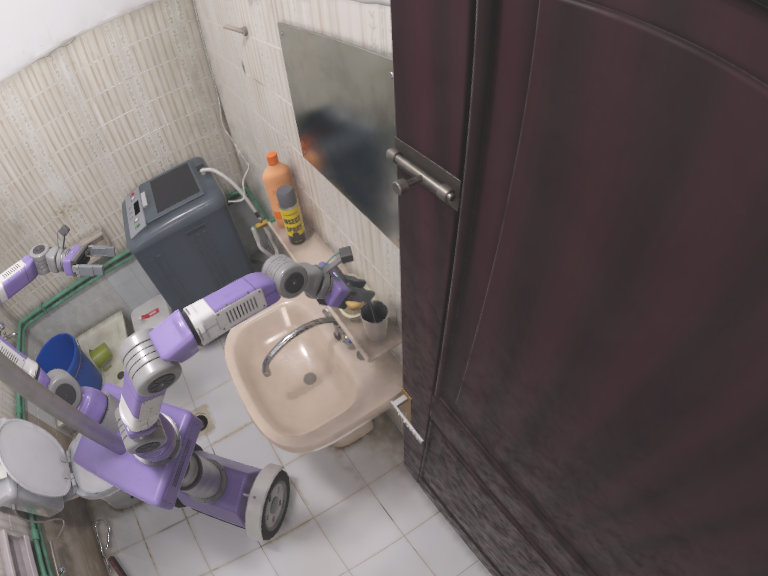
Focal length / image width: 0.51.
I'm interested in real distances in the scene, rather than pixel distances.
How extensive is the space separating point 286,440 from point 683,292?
1.063 m

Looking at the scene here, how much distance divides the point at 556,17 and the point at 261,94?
115.1cm

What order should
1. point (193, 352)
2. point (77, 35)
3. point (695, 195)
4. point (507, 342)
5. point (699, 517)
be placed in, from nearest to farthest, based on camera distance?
point (695, 195)
point (699, 517)
point (507, 342)
point (193, 352)
point (77, 35)

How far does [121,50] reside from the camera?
1.301m

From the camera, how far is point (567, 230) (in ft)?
0.951

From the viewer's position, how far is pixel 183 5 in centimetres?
133.7

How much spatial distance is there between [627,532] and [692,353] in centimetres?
33.2

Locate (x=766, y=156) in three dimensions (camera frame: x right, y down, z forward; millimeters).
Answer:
(199, -68, 125)

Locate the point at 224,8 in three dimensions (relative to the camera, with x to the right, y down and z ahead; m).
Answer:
(-0.547, -0.959, 1.025)

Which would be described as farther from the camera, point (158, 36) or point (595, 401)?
point (158, 36)

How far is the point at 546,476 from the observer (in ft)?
1.700

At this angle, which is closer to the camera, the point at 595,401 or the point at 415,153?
the point at 595,401

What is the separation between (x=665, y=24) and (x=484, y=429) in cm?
64.3

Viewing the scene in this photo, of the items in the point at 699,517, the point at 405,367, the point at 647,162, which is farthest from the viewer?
the point at 405,367

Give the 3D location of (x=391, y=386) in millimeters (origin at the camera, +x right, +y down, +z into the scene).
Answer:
(22, 295, 1147)

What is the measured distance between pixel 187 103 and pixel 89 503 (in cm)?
228.5

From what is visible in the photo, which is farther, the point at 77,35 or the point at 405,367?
the point at 77,35

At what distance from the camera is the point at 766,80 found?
108 millimetres

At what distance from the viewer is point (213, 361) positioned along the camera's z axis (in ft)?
6.974

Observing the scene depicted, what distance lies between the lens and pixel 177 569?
4.514 feet

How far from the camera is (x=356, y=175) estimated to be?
2.595 ft

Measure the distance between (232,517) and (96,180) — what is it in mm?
1783

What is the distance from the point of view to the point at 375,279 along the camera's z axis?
103.7 centimetres
